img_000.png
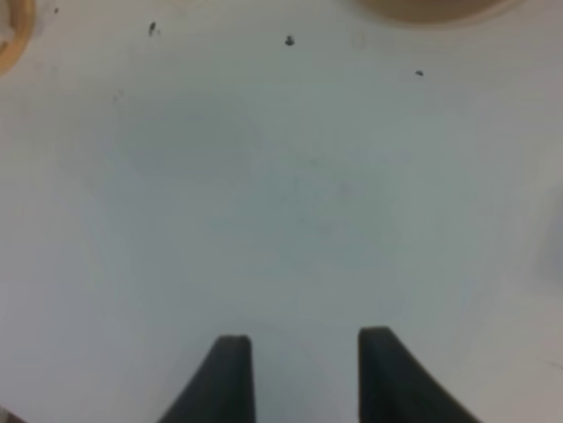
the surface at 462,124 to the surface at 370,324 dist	98 mm
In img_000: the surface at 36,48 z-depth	407 mm
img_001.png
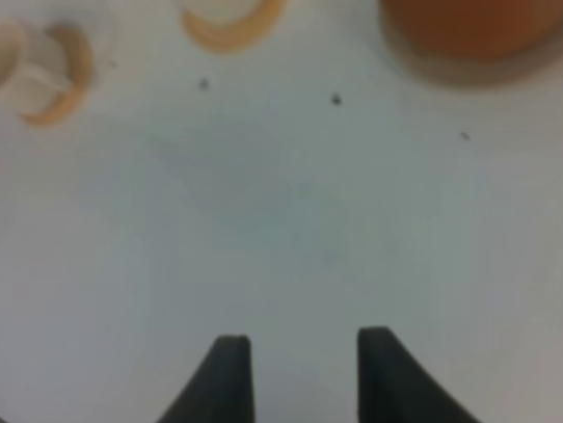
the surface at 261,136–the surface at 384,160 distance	75 mm
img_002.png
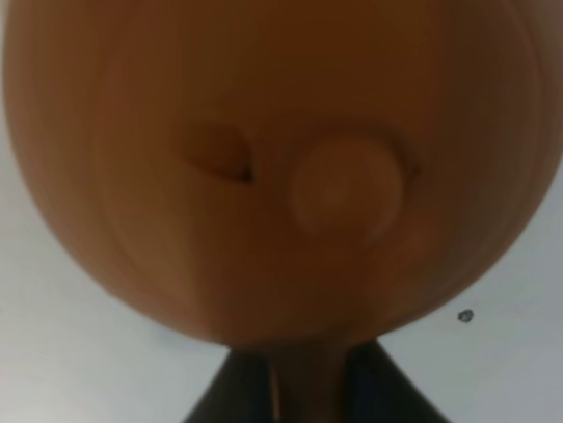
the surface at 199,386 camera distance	186 mm
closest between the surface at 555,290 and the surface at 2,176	the surface at 2,176
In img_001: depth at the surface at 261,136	350 mm
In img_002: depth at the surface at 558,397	210 mm
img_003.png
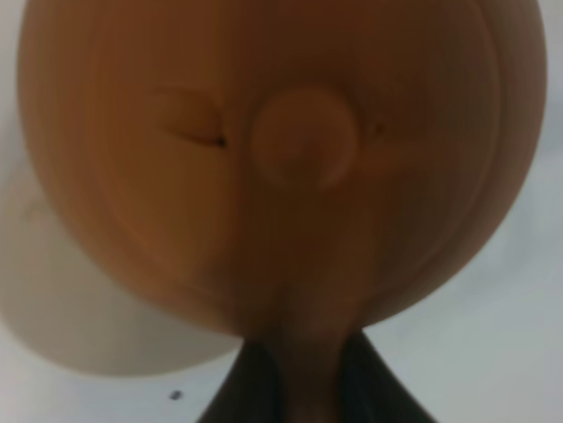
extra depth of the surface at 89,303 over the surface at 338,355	108 mm
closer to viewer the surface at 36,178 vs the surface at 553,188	the surface at 36,178
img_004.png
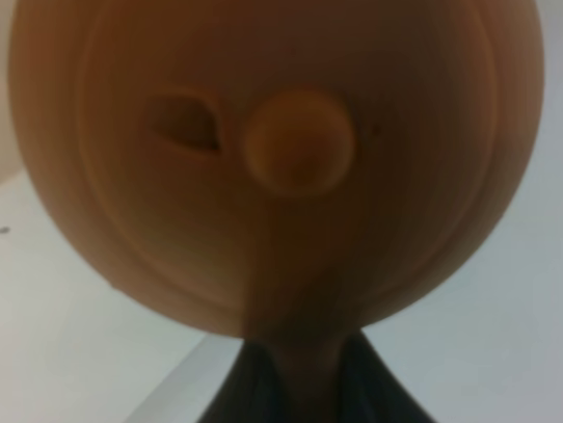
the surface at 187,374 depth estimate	375 mm
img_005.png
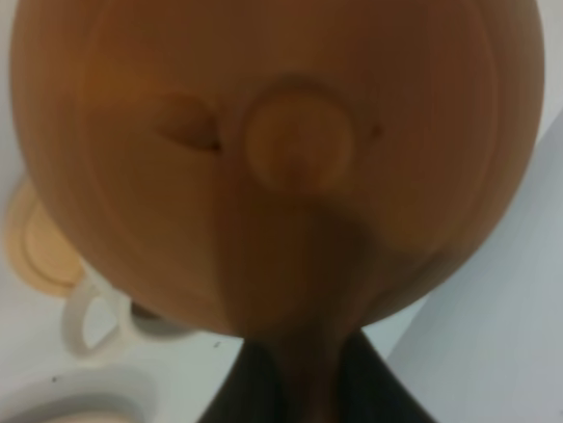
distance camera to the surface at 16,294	213 mm
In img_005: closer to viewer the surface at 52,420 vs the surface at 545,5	the surface at 52,420
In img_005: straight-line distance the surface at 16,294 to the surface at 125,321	46 mm
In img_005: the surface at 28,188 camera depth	189 mm
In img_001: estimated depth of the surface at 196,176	363 mm
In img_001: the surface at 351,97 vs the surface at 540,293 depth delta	65 mm
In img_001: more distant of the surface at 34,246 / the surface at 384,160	the surface at 34,246
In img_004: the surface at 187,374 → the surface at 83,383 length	60 mm
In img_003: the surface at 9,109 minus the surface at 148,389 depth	-75 mm
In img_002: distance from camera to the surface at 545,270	183 mm
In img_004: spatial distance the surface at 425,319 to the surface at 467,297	28 mm
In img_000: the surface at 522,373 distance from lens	250 mm
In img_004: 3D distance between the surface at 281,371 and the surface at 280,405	6 mm
